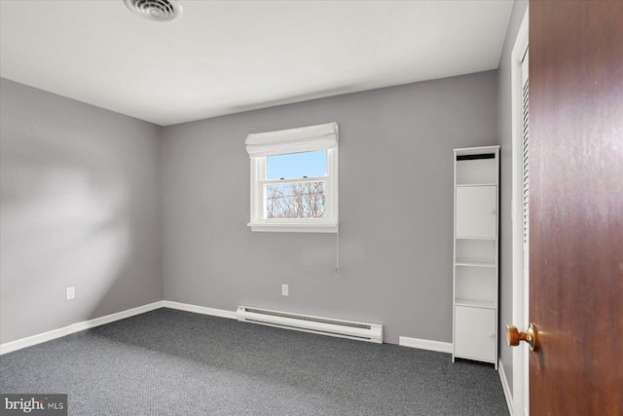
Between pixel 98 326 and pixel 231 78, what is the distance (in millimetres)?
3028

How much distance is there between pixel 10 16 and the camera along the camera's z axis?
2033mm

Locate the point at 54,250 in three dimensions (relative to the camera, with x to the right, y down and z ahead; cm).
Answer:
(-258, 43, 330)

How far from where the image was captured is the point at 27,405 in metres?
2.10

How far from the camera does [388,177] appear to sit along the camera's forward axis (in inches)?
123

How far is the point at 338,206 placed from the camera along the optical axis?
3.35 metres

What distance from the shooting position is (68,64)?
2.68m

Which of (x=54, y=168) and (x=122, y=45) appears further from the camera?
(x=54, y=168)

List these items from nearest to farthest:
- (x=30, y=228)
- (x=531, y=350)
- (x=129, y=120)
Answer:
1. (x=531, y=350)
2. (x=30, y=228)
3. (x=129, y=120)

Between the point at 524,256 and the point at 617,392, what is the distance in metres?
1.63

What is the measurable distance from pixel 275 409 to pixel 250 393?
27 centimetres

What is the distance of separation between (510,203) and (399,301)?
4.48ft

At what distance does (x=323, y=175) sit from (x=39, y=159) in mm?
2794

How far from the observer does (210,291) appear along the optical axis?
4.09 m

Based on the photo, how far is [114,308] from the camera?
3.85 m

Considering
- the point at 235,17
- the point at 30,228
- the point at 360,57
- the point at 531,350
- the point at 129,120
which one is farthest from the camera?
the point at 129,120

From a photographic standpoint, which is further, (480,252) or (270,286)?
(270,286)

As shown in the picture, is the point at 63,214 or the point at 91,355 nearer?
the point at 91,355

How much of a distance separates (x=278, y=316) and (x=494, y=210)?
2362 millimetres

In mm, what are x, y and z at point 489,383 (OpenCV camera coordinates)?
(1264, 1246, 2336)

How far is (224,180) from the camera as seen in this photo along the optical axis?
4.02 meters

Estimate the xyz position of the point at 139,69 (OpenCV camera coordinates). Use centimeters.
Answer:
(-145, -117, 277)

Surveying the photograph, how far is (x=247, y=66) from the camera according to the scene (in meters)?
2.74
